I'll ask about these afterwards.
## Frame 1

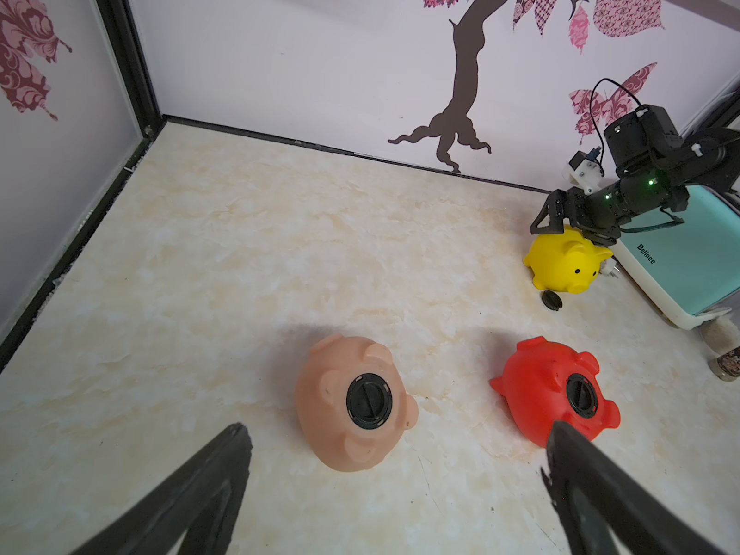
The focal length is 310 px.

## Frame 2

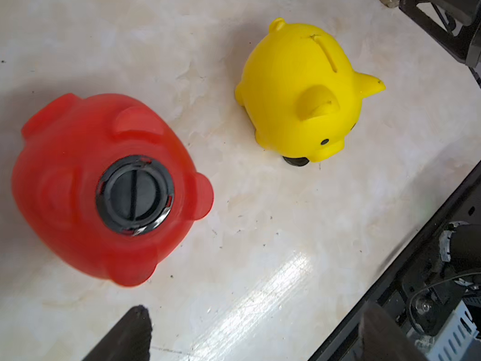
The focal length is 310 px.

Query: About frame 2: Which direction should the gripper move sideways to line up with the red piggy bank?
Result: left
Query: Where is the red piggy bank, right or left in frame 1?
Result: right
